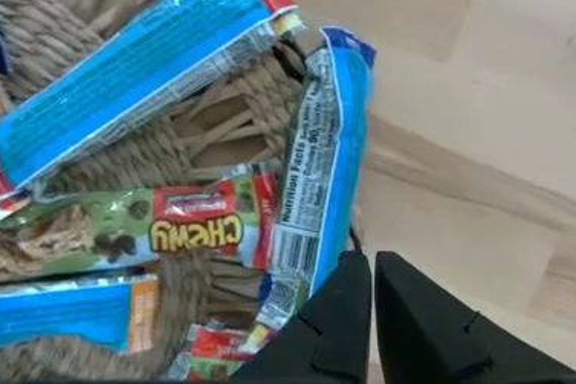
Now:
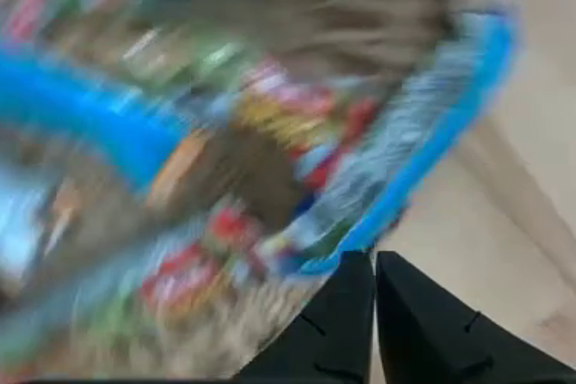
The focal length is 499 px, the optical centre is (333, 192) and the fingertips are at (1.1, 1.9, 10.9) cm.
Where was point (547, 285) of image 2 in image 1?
[529, 241]
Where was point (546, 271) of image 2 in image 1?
[524, 228]
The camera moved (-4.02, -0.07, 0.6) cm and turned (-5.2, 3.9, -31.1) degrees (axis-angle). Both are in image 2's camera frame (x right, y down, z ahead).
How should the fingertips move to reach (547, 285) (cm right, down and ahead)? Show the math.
Match in image 1: (529, 241)
Lens distortion: small
Without the rotation = (529, 241) rotated by (5.2, -3.9, 31.1) degrees = (451, 279)
Shift in x = 451 - 547 = -96 px
Pixels from centre = 451 - 333 = 118 px
Depth = (focal length * move right - pixels from centre * move ahead) / shift = (499 * (-4.02) - 118 * 0.6) / (-96) = (-2005.98 - 70.8) / (-96) = -2076.78 / (-96) = 21.6 cm
Right of the camera = (x - centre x) * depth / focal length = (547 - 333) * 21.6 / 499 = 9.3 cm
Down from the camera = (y - centre y) * depth / focal length = (285 - 192) * 21.6 / 499 = 4.0 cm
From the fingertips = (right, down, depth) - fingertips = (9.3, 4.0, 21.6) - (1.1, 1.9, 10.9) = (8.2, 2.1, 10.7) cm
Between the fingers? no
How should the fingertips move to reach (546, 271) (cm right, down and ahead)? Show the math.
Match in image 1: (524, 228)
Lens distortion: small
Without the rotation = (524, 228) rotated by (5.2, -3.9, 31.1) degrees = (453, 266)
Shift in x = 453 - 546 = -93 px
Pixels from centre = 453 - 333 = 120 px
Depth = (focal length * move right - pixels from centre * move ahead) / shift = (499 * (-4.02) - 120 * 0.6) / (-93) = (-2005.98 - 72) / (-93) = -2077.98 / (-93) = 22.3 cm
Right of the camera = (x - centre x) * depth / focal length = (546 - 333) * 22.3 / 499 = 9.5 cm
Down from the camera = (y - centre y) * depth / focal length = (271 - 192) * 22.3 / 499 = 3.5 cm
From the fingertips = (right, down, depth) - fingertips = (9.5, 3.5, 22.3) - (1.1, 1.9, 10.9) = (8.4, 1.6, 11.4) cm
Between the fingers? no
